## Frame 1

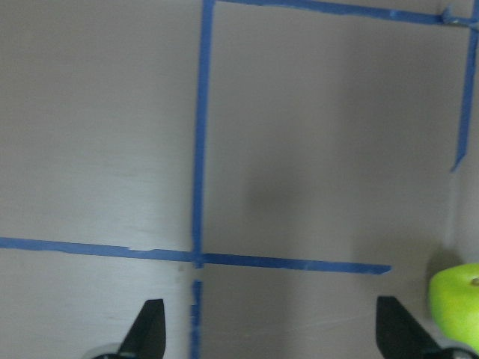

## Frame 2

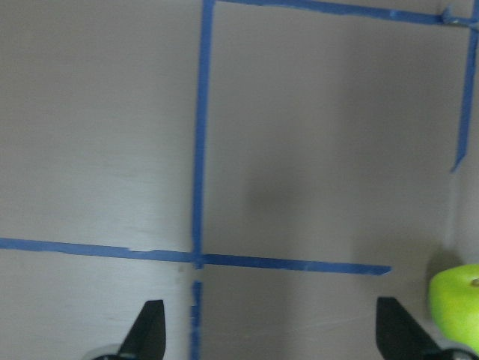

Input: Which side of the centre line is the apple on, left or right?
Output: Right
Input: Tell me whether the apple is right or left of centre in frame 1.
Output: Right
